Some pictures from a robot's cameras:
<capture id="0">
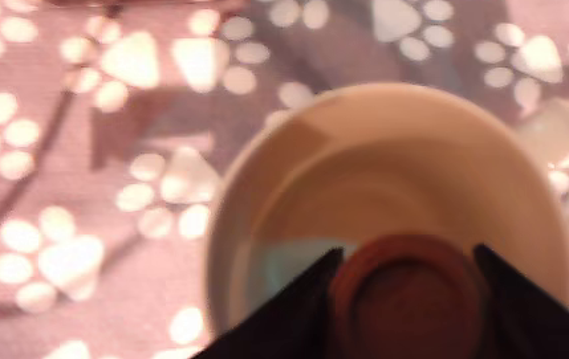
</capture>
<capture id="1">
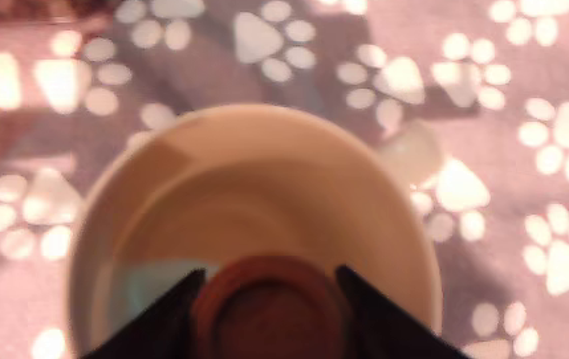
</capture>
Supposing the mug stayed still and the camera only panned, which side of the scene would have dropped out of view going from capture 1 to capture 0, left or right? Right
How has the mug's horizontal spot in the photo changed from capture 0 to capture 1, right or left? Left
